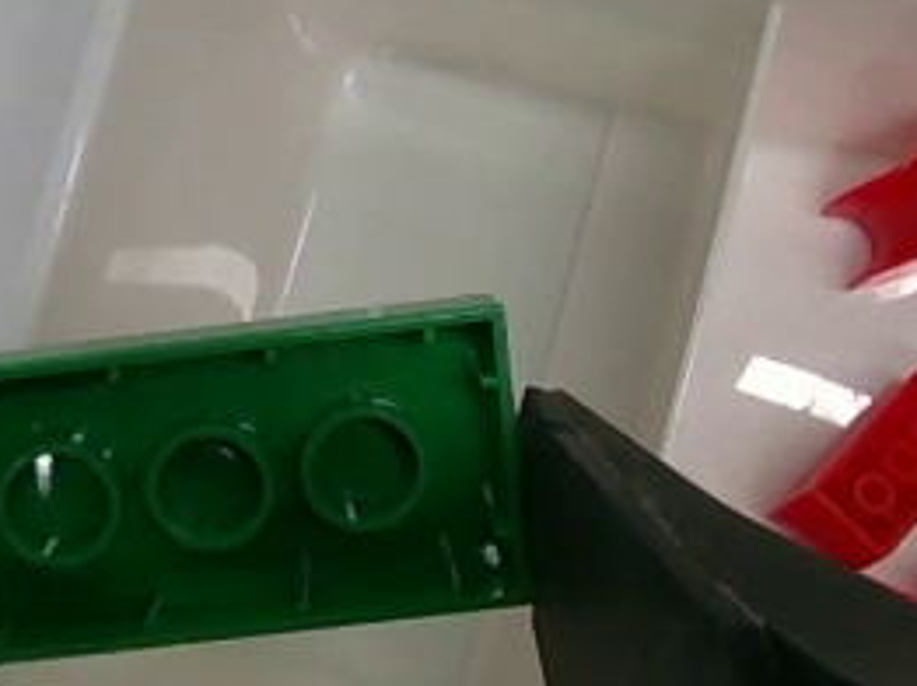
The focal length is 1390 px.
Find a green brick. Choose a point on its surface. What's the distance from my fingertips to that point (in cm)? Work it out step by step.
Where the fingertips would meet: pixel (213, 427), depth ≈ 14.9 cm
Green brick: pixel (274, 474), depth ≈ 13.5 cm
Ahead = object depth - fingertip depth = 13.5 - 14.9 = -1.4 cm
Right of the fingertips ≈ 0.6 cm
Down from the fingertips ≈ 0.3 cm
Total distance = √(ahead² + right² + down²) = √((-1.4)² + 0.6² + 0.3²) = 1.6 cm
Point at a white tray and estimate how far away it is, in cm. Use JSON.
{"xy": [421, 54], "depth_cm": 27.1}
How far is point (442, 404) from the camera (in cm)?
13.5
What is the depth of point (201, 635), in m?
0.134
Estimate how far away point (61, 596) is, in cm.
13.7
